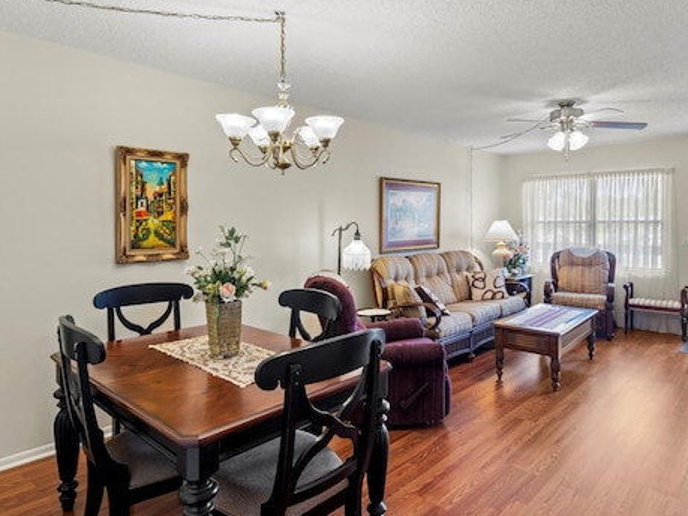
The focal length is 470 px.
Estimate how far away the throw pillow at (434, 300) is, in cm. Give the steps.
Opposite edges: (416, 285), (445, 315)
True span: about 39.2 cm
Apparent span = sqrt((445 - 416)^2 + (315 - 285)^2) = 42 px
Distance from the camera = focal length * true span / apparent span = 470 * 39.2 / 42 = 438.7 cm
